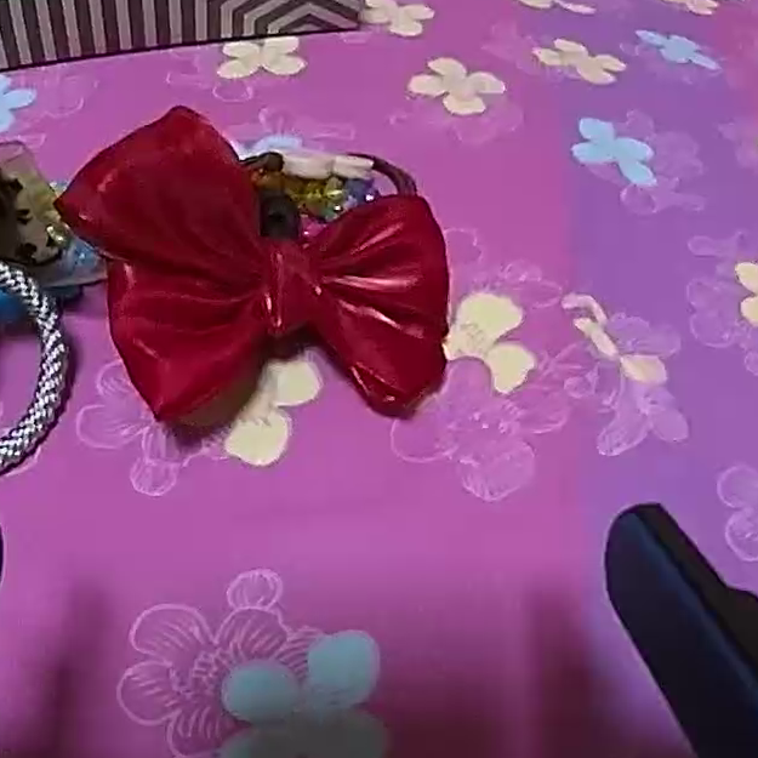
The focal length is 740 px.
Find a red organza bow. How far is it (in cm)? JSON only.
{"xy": [197, 289], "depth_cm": 18.5}
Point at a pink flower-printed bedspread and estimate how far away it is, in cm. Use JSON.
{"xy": [305, 731], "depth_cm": 13.9}
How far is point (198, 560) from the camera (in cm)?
16.4
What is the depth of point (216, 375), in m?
0.173
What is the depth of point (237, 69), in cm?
30.0
